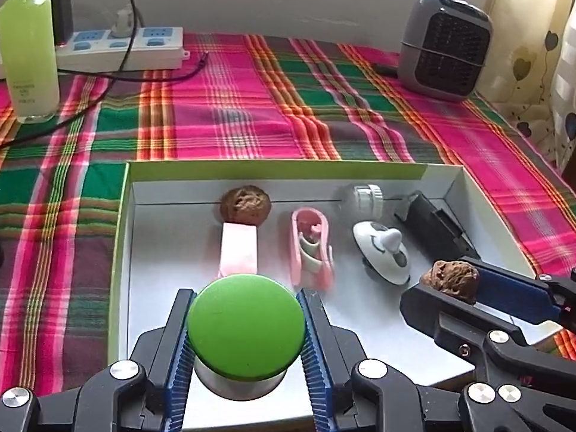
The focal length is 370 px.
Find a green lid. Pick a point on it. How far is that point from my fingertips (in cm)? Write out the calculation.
Where the fingertips would meet: pixel (245, 301), depth ≈ 13.1 cm
Green lid: pixel (244, 321), depth ≈ 9.7 cm
Ahead = object depth − fingertip depth = 9.7 − 13.1 = -3.4 cm
Right of the fingertips ≈ 0.0 cm
Down from the fingertips ≈ -0.3 cm
Total distance = √(ahead² + right² + down²) = √((-3.4)² + 0.0² + (-0.3)²) = 3.4 cm
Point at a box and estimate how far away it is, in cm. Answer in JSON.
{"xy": [168, 224], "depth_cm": 21.7}
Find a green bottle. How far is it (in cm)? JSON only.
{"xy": [25, 30], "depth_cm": 22.5}
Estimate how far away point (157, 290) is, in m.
0.184
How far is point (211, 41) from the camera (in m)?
0.442
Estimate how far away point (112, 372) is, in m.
0.076
